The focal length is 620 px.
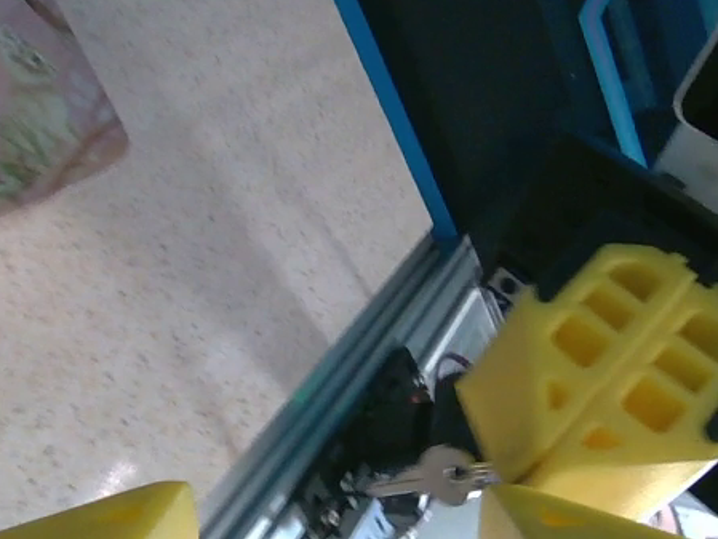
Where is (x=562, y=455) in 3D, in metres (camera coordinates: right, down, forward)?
(0.039, 0.035, 0.119)

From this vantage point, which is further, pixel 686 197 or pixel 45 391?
pixel 45 391

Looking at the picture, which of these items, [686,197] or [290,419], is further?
[290,419]

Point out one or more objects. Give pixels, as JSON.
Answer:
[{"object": "key", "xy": [430, 474]}]

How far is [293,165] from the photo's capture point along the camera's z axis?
1.780ft

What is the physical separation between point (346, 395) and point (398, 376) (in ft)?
0.233

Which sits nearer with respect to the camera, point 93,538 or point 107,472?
point 93,538

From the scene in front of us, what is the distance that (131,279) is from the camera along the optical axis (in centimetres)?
39.4

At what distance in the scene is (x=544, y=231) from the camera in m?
0.187

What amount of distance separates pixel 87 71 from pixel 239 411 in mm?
251

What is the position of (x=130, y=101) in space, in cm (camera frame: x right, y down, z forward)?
(-15.6, -11.4, 41.8)

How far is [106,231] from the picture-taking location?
0.386 m

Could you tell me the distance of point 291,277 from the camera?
0.515m

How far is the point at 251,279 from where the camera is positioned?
0.478 m

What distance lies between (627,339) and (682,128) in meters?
0.066

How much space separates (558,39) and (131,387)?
513 mm

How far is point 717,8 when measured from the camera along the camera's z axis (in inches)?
21.88

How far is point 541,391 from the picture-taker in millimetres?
126
